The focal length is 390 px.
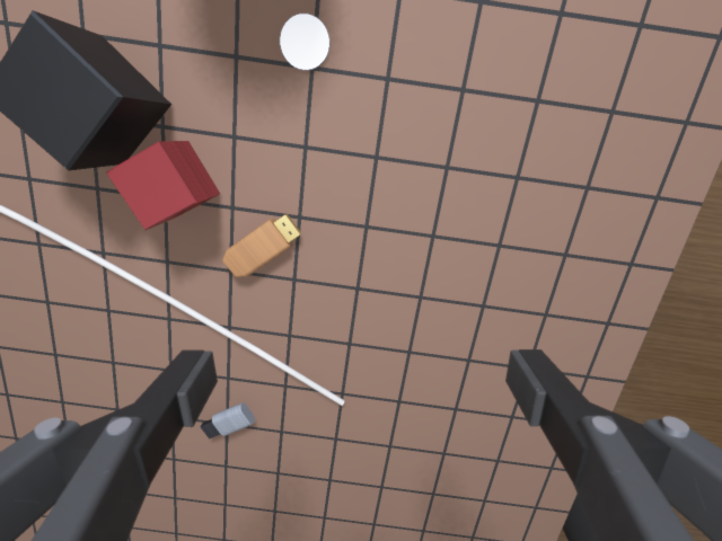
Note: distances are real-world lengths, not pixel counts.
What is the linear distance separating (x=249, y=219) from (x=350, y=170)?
0.067 metres

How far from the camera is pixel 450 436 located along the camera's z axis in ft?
0.917

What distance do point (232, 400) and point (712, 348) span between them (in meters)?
1.420

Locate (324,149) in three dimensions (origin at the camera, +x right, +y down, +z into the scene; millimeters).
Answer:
(-21, -68, 217)

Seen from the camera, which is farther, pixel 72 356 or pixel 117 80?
pixel 72 356

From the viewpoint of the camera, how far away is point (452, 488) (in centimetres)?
29.6

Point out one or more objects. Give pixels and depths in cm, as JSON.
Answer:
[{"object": "cube", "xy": [76, 95], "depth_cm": 16.9}, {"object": "plug", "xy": [261, 246], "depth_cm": 22.8}, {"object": "coin", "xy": [305, 42], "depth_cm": 19.8}, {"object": "block", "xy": [163, 182], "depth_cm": 19.3}]

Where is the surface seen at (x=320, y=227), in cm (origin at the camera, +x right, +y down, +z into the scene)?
(-2.4, -2.6, 23.2)

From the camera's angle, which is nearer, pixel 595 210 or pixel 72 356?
pixel 595 210

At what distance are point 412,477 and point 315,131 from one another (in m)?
0.255

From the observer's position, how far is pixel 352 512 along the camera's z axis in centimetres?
30.8

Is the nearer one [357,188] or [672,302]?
[357,188]

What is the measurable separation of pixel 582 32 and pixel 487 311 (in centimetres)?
15.8

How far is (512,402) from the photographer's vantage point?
26.8cm

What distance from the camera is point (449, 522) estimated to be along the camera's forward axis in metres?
0.308

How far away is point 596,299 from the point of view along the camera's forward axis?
0.241 metres

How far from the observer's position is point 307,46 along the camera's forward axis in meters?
0.198

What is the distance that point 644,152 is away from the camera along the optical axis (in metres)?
0.212
